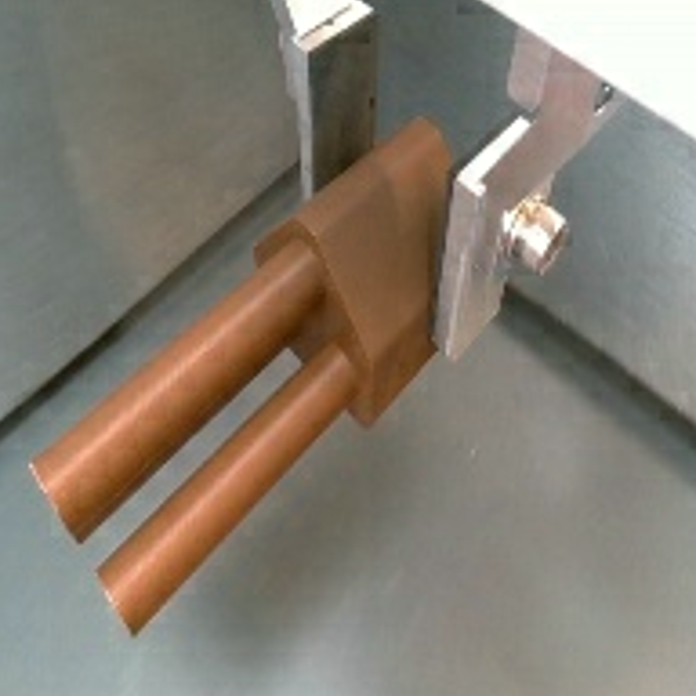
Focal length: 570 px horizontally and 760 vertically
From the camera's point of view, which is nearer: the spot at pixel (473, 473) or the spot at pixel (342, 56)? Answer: the spot at pixel (342, 56)
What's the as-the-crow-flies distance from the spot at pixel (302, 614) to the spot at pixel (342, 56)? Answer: 0.126m
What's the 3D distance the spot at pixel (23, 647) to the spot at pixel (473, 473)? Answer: 0.155m
